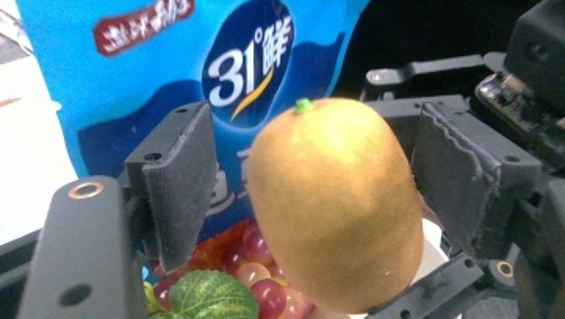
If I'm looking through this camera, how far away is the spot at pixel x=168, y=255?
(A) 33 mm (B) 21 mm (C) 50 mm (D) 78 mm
D

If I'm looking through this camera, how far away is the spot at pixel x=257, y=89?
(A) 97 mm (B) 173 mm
B

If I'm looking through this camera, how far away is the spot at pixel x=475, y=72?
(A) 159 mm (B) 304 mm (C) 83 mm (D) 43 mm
A

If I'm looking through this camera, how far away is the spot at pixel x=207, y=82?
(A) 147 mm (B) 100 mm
A

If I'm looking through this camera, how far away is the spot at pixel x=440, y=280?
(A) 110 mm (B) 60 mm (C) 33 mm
A

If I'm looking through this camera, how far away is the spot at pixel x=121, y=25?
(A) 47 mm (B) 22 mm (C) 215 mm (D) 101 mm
D

